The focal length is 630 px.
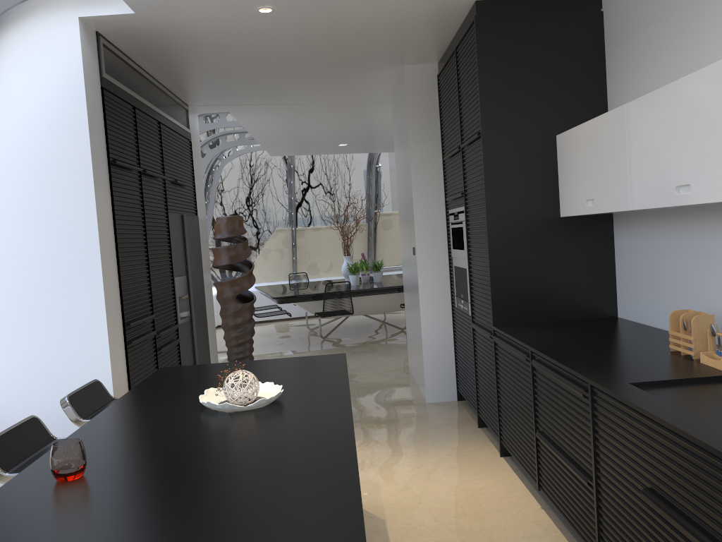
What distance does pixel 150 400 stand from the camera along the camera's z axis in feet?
8.71

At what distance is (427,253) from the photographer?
5381 mm

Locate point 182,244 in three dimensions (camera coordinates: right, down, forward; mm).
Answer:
(-1602, -238, 5627)

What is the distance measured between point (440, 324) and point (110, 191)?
2860mm

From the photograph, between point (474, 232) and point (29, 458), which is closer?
point (29, 458)

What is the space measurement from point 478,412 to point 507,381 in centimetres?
96

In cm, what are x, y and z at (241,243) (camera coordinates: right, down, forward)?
(-137, -31, 717)

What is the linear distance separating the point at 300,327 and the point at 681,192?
855cm

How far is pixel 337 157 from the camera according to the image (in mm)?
11708

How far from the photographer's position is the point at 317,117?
7283 millimetres

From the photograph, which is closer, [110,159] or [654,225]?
[654,225]

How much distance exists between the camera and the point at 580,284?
4009 mm

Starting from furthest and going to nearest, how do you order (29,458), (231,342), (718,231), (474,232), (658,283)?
(231,342) > (474,232) > (658,283) > (718,231) > (29,458)

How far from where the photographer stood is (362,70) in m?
5.35

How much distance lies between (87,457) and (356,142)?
789cm

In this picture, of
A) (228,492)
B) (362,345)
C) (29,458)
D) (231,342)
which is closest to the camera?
(228,492)

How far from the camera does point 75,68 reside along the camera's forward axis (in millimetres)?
3729

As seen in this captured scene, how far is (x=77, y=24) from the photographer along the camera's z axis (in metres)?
3.71

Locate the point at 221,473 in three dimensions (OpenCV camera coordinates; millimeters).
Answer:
(-389, 564, 1740)

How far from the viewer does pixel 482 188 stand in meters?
4.03

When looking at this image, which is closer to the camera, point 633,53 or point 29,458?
point 29,458

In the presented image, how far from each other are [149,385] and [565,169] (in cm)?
269

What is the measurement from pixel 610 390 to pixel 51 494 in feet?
6.12
